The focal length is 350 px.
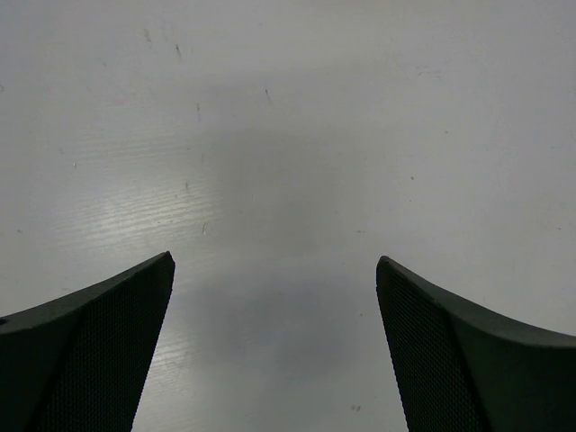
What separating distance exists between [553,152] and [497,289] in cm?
16.9

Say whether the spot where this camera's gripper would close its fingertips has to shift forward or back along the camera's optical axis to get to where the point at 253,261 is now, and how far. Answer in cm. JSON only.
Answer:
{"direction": "forward", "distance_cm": 15.9}

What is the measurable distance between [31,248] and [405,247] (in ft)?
1.058

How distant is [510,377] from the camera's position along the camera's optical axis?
0.190 ft

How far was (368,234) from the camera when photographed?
0.333 metres

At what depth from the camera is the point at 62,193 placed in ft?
0.923

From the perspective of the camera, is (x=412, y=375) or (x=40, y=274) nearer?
(x=412, y=375)

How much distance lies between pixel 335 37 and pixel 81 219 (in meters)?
0.284

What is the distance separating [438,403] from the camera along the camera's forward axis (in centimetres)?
8.5

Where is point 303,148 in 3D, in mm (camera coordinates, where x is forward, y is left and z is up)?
(326, -16, 65)

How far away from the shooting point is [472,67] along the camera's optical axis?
14.67 inches

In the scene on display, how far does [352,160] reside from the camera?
0.336 meters

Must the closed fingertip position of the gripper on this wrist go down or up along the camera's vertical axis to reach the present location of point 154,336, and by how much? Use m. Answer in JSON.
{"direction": "down", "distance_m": 0.025}

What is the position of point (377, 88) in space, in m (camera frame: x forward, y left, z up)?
(0.347, -0.090, 0.128)

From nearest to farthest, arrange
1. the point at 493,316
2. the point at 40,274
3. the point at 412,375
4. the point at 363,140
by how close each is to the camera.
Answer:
the point at 493,316 < the point at 412,375 < the point at 40,274 < the point at 363,140

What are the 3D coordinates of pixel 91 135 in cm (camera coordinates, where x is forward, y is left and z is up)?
(28.9, 16.2, 6.8)

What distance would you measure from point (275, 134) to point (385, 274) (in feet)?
0.715

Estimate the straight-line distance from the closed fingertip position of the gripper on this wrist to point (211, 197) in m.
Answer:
0.171

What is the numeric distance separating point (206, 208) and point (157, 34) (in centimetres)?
15.9

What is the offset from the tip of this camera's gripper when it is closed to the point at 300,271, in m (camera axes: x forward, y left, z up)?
(0.167, -0.018, -0.030)

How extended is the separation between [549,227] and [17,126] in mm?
516

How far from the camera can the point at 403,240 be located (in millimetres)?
340

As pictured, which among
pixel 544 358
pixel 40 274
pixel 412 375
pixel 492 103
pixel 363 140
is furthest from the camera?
pixel 492 103

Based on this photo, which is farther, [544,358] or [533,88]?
[533,88]

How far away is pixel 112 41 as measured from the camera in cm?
29.8

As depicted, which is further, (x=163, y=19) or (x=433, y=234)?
(x=433, y=234)

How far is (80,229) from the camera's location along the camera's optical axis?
0.924 ft
